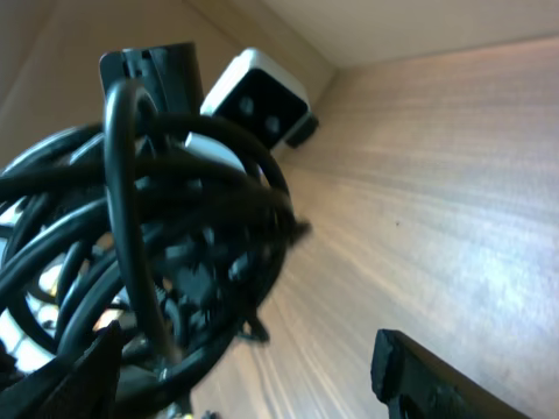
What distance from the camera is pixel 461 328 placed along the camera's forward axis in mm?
397

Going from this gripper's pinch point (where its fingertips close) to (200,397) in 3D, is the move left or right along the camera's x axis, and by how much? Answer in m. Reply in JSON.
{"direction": "left", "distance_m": 0.145}

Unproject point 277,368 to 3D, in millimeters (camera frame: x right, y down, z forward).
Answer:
(-4, 247, 587)

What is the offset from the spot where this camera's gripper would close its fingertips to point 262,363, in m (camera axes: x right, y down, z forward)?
(-0.021, 0.219, 0.526)

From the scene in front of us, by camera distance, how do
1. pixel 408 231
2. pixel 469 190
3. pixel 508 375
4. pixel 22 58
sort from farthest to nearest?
pixel 22 58 → pixel 408 231 → pixel 469 190 → pixel 508 375

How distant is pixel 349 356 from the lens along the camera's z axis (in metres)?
0.489

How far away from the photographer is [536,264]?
0.373 metres

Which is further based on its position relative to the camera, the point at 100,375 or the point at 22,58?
the point at 22,58

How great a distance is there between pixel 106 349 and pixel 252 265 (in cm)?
6.5

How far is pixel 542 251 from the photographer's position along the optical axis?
37.6 centimetres

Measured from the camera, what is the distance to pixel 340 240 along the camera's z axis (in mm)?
622

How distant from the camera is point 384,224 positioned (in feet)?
1.841

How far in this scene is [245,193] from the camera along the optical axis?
11.2 centimetres

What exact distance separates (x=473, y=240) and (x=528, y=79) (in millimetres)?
225

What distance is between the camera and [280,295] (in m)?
0.680

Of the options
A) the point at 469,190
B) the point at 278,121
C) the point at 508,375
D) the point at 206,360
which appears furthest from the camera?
the point at 469,190

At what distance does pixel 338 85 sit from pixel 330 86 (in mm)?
38

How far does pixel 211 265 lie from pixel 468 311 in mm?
347

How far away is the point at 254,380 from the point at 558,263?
0.453 metres

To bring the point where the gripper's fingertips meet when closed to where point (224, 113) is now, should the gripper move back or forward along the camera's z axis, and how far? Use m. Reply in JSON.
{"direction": "forward", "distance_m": 0.107}

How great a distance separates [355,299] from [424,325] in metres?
0.115

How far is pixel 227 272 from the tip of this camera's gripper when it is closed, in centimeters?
5.2

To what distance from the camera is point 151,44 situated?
837 mm

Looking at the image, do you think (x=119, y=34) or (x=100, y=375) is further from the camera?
(x=119, y=34)

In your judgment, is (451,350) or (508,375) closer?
(508,375)

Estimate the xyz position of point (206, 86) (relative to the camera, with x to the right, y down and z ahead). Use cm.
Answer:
(-17.6, -29.5, 89.6)

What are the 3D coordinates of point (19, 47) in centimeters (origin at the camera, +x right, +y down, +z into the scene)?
(-55.7, -34.8, 76.3)
